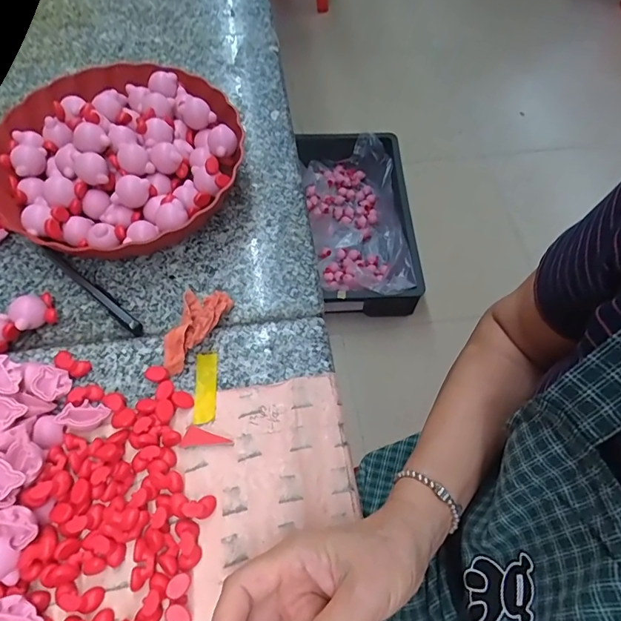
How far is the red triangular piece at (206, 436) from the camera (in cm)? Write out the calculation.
Endpoints: (180, 444), (232, 441)
True size ≈ 4.1 cm
Apparent size = √((232 − 180)² + (444 − 441)²) = 52 px
Focal length ≈ 430 px
Distance = focal length × true size ÷ apparent size = 430 × 4.1 ÷ 52 = 33.9 cm
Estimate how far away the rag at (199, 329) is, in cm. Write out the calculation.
Endpoints: (224, 292), (164, 369)
True size ≈ 8.4 cm
Apparent size = √((224 − 164)² + (369 − 292)²) = 98 px
Distance = focal length × true size ÷ apparent size = 430 × 8.4 ÷ 98 = 36.9 cm
